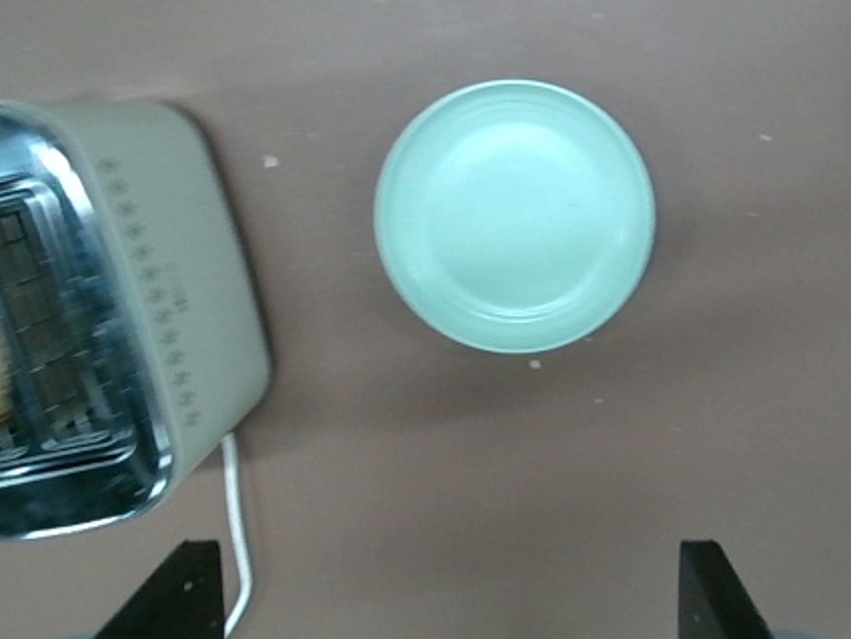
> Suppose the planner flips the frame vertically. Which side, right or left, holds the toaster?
left
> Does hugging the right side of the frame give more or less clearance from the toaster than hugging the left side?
more
